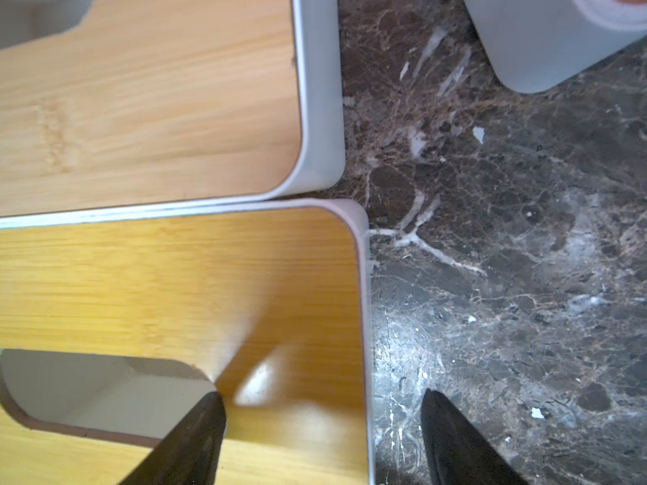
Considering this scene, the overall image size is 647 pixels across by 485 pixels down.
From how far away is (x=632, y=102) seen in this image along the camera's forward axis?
13.1cm

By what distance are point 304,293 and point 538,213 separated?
0.462ft

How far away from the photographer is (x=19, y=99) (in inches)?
3.57

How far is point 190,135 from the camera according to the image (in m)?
0.080

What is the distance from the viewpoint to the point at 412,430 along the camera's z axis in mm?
181

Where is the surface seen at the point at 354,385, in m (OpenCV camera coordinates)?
(0.009, 0.040, 0.080)

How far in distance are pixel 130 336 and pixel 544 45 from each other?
176mm

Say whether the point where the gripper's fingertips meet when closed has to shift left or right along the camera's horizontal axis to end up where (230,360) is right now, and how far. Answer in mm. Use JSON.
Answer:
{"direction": "left", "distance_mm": 29}

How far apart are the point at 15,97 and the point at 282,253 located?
0.104 metres

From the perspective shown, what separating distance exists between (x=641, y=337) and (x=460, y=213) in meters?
0.113

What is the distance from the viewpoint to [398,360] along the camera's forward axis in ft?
0.575

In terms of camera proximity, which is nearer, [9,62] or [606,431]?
[9,62]

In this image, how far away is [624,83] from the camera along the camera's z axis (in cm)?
13.1

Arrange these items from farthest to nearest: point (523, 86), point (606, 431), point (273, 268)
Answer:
1. point (606, 431)
2. point (523, 86)
3. point (273, 268)

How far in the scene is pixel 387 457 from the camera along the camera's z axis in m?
0.188

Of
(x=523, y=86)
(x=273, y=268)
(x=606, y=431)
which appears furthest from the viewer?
(x=606, y=431)

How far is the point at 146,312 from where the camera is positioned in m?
0.089

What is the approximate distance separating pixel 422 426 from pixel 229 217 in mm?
92

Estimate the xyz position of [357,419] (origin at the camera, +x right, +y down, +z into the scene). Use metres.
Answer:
(0.010, 0.050, 0.082)

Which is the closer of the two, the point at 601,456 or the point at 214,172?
the point at 214,172

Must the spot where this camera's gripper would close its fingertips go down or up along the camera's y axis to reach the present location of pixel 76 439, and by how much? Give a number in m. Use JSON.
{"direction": "down", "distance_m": 0.022}

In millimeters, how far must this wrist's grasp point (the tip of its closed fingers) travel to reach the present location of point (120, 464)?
85

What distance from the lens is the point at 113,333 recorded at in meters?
0.093

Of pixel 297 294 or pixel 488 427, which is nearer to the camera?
pixel 297 294

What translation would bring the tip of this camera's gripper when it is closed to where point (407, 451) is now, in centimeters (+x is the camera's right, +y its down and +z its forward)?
(5.8, 8.2, 9.1)

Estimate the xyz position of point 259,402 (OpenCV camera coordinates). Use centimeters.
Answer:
(-2.1, 4.8, 8.5)

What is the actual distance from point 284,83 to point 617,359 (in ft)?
0.703
